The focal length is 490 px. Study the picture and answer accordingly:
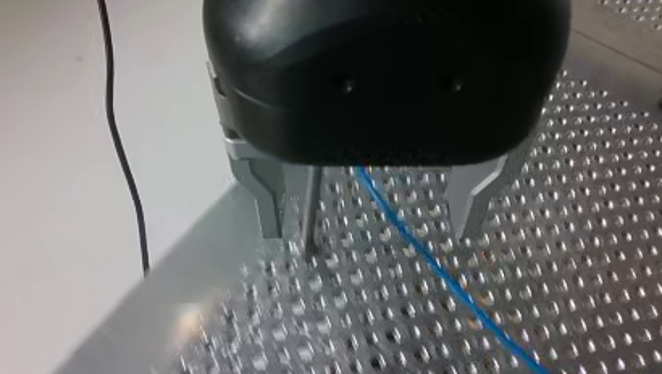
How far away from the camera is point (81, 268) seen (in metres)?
0.32

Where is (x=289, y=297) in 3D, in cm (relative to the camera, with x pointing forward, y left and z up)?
(31.8, 2.7, -7.2)

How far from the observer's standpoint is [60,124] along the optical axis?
38.4 centimetres

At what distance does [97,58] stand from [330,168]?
22.7cm

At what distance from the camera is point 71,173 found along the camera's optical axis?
0.36 metres

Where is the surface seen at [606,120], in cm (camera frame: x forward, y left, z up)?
(44.1, -24.6, 6.0)

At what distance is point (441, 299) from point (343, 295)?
67mm

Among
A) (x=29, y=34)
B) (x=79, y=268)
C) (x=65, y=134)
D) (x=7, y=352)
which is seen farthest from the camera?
(x=29, y=34)

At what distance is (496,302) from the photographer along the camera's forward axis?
0.33 m

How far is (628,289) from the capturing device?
34.5 centimetres

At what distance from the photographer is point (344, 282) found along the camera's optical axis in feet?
1.07

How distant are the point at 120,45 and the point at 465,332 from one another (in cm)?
37.0

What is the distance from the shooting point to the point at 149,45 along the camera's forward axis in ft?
1.45

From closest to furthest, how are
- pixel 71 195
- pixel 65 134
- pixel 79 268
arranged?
pixel 79 268 < pixel 71 195 < pixel 65 134

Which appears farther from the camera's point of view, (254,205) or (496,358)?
(254,205)

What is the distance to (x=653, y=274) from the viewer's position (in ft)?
1.16

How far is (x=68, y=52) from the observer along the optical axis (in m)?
0.43

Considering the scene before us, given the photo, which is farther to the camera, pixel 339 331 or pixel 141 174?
pixel 141 174

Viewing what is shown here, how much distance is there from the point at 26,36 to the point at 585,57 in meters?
0.51

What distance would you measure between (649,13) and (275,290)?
0.51 metres

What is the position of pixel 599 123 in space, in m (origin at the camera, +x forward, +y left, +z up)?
(0.434, -0.236, 0.056)

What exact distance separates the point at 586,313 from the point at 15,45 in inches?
19.62
